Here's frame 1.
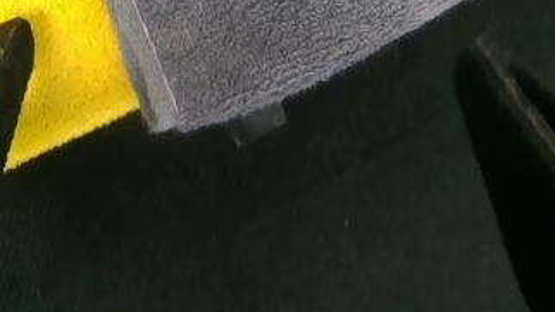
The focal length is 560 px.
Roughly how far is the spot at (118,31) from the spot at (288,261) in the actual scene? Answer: 9.8 centimeters
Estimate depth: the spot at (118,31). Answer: 12.5 centimeters
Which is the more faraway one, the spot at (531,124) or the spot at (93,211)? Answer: the spot at (93,211)
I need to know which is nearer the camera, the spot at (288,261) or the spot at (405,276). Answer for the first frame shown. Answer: the spot at (288,261)
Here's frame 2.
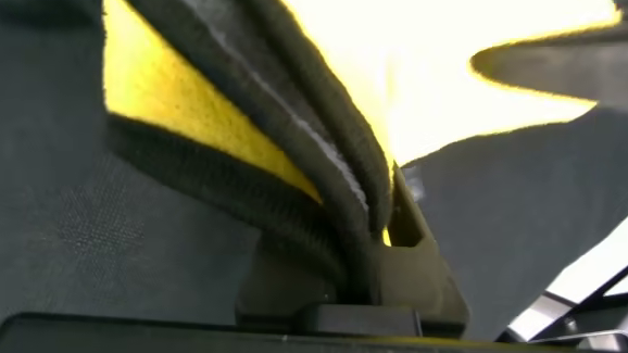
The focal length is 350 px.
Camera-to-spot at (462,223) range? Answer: 27.1 centimeters
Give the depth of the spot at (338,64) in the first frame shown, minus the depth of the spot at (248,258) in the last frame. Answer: -3.5 centimeters
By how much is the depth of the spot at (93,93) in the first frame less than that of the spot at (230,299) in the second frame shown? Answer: 5.3 centimeters
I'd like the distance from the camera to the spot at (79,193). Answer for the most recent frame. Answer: 14.6 centimeters
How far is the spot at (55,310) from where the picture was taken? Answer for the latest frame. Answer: 14.7 centimeters
